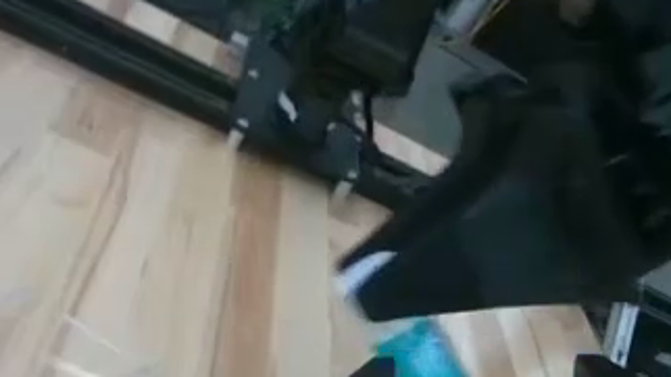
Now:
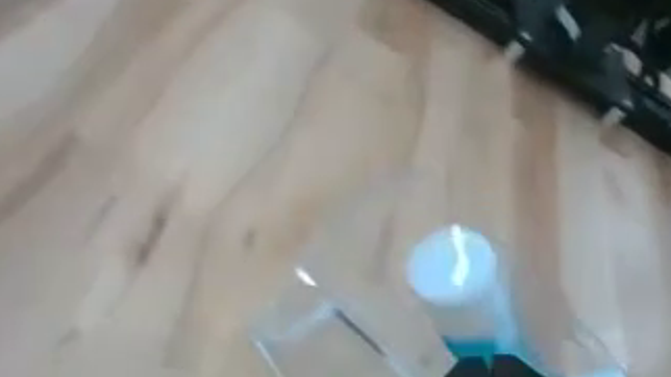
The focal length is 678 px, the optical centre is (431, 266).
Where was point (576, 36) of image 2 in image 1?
[294, 119]
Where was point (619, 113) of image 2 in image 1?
[348, 185]
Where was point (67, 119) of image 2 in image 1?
out of view
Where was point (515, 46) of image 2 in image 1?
[235, 134]
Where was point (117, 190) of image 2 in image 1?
out of view
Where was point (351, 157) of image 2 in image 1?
[27, 264]
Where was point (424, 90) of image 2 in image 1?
[126, 186]
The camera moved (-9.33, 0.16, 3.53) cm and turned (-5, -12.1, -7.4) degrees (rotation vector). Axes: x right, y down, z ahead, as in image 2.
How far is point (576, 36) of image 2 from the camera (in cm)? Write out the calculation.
Same point in image 1: (294, 119)
Lens distortion: small
With the camera's turn undone = (294, 119) rotated by (5, 12.1, 7.4) degrees = (461, 51)
Parallax in x = 461 − 576 = -115 px
Pixels from centre = 461 − 431 = 30 px
Depth = (focal length × move right − pixels from centre × move ahead) ÷ parallax = (678 × (-9.33) − 30 × 3.53) ÷ (-115) = (-6325.74 − 105.9) ÷ (-115) = -6431.64 ÷ (-115) = 55.9 cm
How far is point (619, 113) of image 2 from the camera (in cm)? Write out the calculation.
Same point in image 1: (348, 185)
Lens distortion: small
With the camera's turn undone = (348, 185) rotated by (5, 12.1, 7.4) degrees = (506, 123)
Parallax in x = 506 − 619 = -113 px
Pixels from centre = 506 − 431 = 75 px
Depth = (focal length × move right − pixels from centre × move ahead) ÷ parallax = (678 × (-9.33) − 75 × 3.53) ÷ (-113) = (-6325.74 − 264.75) ÷ (-113) = -6590.49 ÷ (-113) = 58.3 cm
